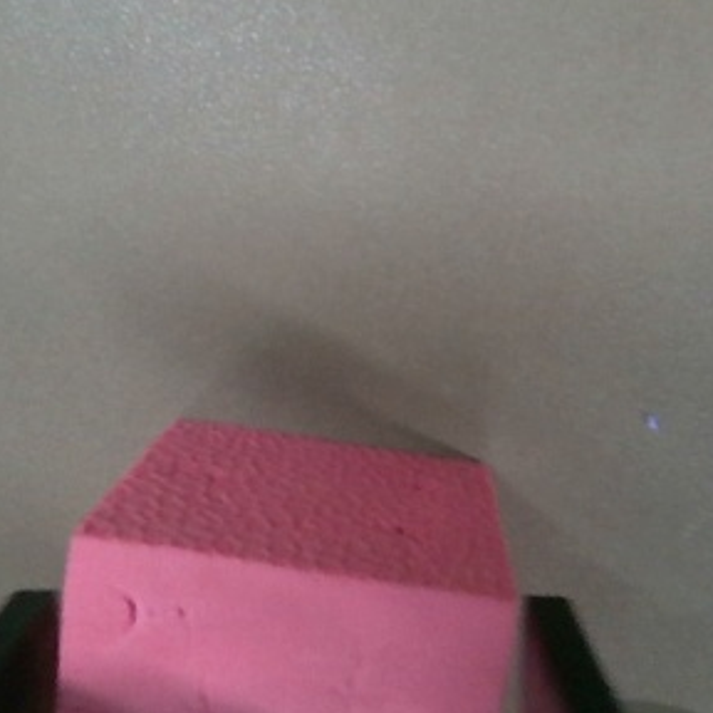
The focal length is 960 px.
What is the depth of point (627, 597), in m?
0.18
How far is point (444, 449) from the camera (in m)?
0.18
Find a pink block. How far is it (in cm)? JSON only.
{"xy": [288, 610], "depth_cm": 12.5}
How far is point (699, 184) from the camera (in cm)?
17.1
